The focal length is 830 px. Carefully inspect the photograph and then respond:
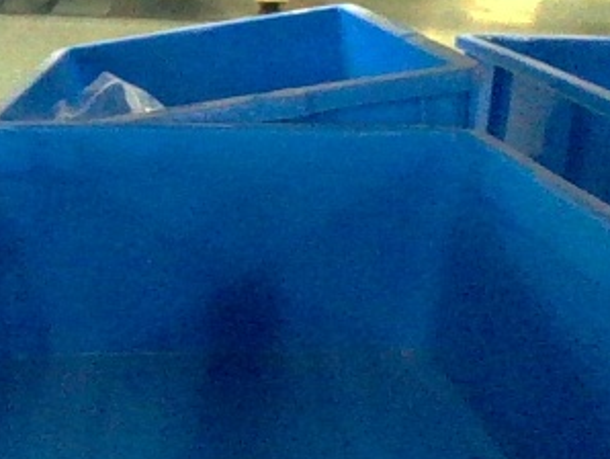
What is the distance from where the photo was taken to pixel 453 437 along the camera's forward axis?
1.597ft

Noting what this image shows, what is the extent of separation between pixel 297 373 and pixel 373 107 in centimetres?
18.4

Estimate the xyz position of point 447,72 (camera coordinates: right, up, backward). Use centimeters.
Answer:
(9.2, 10.3, -56.3)

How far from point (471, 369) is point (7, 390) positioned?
288 millimetres

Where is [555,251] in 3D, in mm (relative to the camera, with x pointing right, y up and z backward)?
(123, -11, -425)

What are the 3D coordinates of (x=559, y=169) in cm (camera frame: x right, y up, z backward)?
(22.3, 5.3, -76.3)

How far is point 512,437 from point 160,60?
0.657m

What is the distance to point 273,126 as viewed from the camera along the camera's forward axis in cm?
53.4

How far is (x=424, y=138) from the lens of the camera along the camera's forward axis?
0.541 meters

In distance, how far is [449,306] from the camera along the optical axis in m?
0.543

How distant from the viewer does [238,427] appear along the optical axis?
48.5 centimetres

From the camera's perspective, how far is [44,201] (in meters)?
0.508

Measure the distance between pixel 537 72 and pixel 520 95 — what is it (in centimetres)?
5.5

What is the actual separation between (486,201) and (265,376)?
0.580ft

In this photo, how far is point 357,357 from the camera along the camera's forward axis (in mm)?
564

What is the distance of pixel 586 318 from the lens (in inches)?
15.64

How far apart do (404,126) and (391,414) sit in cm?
18.7

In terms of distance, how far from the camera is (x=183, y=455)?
458mm
